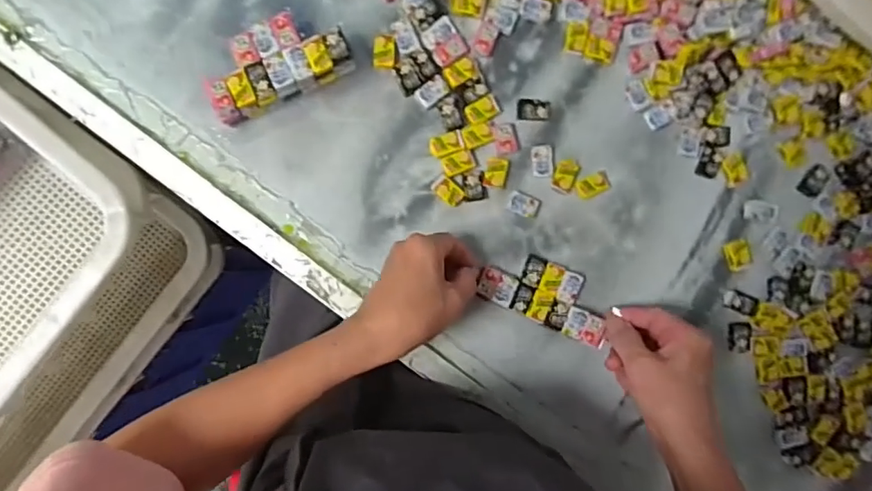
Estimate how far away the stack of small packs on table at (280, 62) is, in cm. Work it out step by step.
Endpoints: (208, 96), (343, 33)
True size ≈ 12.2 cm
Size in pixels = √((343 - 208)² + (96 - 33)²) = 149 px
Focal length ≈ 530 px
Distance = focal length · true size / size in pixels = 530 · 12.2 / 149 = 43.4 cm
